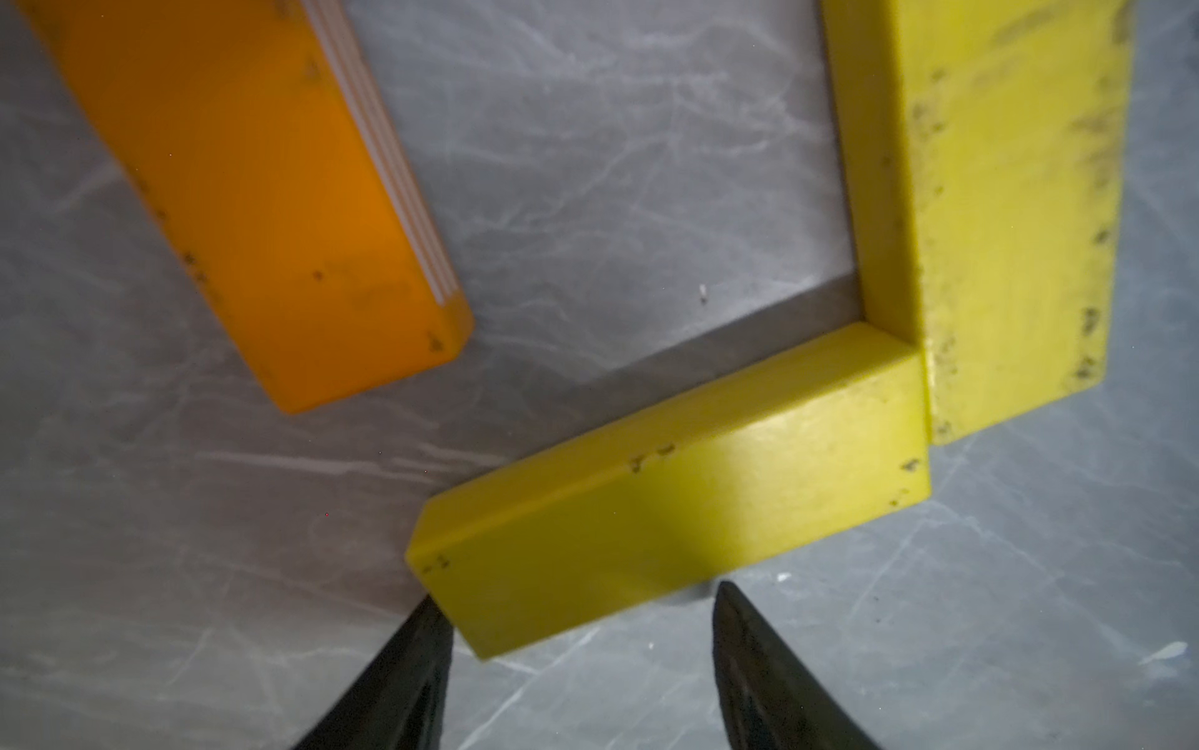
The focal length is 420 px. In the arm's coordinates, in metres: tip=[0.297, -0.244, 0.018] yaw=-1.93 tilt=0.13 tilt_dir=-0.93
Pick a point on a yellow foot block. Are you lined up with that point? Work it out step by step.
Yellow foot block: pixel (669, 501)
Spot straight below the gripper: (586, 595)
Error right in the picture ≈ 0.014 m
Error up in the picture ≈ 0.035 m
Picture right, in the arm's axes = (cos(yaw), sin(yaw)) = (cos(-1.93), sin(-1.93)) = (-0.352, -0.936)
Picture up, in the arm's axes = (-sin(yaw), cos(yaw)) = (0.936, -0.352)
Move = error right × picture right + error up × picture up = 0.014 × (-0.352, -0.936) + 0.035 × (0.936, -0.352) = (0.028, -0.025) m
Target = tip + move = (0.297, -0.244) + (0.028, -0.025) = (0.325, -0.269) m
Length of the move = √(0.028² + (-0.025)²) = 0.038 m
Lined up (within 0.02 m)? 0.038 ≥ 0.02, so no
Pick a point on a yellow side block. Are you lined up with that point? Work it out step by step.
Yellow side block: pixel (1000, 214)
Spot straight below the gripper: (586, 595)
Error right in the picture ≈ 0.057 m
Error up in the picture ≈ 0.079 m
Picture right, in the arm's axes = (cos(yaw), sin(yaw)) = (cos(-1.93), sin(-1.93)) = (-0.352, -0.936)
Picture up, in the arm's axes = (-sin(yaw), cos(yaw)) = (0.936, -0.352)
Move = error right × picture right + error up × picture up = 0.057 × (-0.352, -0.936) + 0.079 × (0.936, -0.352) = (0.054, -0.081) m
Target = tip + move = (0.297, -0.244) + (0.054, -0.081) = (0.351, -0.325) m
Length of the move = √(0.054² + (-0.081)²) = 0.097 m
Lined up (within 0.02 m)? 0.097 ≥ 0.02, so no
